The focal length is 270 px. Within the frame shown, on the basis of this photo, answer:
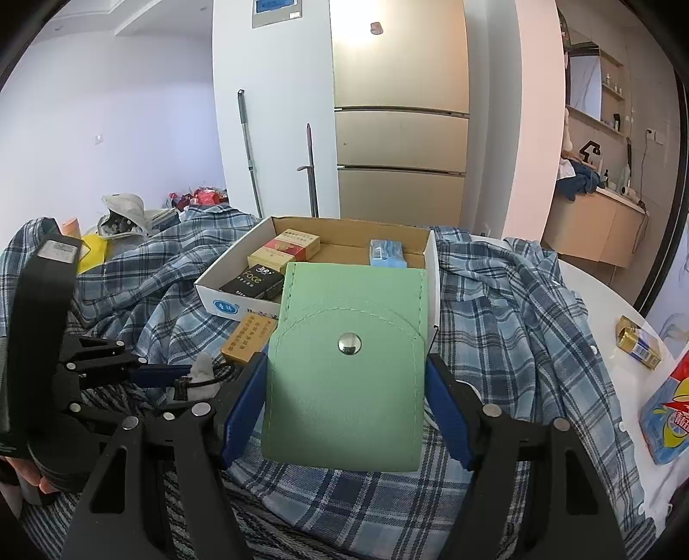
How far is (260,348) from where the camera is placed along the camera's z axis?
207mm

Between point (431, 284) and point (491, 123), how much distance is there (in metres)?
1.416

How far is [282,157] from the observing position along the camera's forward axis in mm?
1498

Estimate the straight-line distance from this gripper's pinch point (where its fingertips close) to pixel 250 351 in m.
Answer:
0.109

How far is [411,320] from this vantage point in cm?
11.4

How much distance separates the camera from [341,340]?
0.111m

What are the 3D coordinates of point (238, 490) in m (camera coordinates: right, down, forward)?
(-0.065, 0.125, 0.118)

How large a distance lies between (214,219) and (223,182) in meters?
3.334

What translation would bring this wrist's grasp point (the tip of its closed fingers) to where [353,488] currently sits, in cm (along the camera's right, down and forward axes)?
(0.5, 9.2, 0.5)

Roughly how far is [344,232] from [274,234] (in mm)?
111

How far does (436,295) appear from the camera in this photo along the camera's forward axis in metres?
0.227

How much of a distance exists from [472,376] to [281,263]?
236 millimetres

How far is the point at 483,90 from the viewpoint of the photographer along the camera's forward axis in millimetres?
1021

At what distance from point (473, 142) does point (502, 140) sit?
27.8cm

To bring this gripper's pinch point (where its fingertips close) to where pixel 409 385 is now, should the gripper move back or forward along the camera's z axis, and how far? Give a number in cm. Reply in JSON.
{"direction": "back", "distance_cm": 2.7}

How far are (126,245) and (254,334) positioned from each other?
365 mm

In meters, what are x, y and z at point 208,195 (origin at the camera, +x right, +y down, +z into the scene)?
(-1.523, -1.034, 2.578)

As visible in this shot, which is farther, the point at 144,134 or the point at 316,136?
the point at 144,134

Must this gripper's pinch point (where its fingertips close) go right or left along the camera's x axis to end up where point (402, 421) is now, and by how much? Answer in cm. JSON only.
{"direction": "right", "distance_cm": 2.3}

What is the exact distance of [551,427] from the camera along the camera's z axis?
0.059 metres

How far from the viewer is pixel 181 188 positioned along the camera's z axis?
8.469 feet

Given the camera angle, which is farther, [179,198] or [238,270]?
[179,198]

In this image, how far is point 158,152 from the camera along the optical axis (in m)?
2.111

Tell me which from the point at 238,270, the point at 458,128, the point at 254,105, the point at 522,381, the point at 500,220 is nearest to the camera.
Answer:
the point at 522,381

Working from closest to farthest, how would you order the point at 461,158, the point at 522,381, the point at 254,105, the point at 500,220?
the point at 522,381, the point at 461,158, the point at 500,220, the point at 254,105

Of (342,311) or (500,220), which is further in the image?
(500,220)

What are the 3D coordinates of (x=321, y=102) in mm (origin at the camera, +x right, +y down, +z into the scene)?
(-124, -1064, 1253)
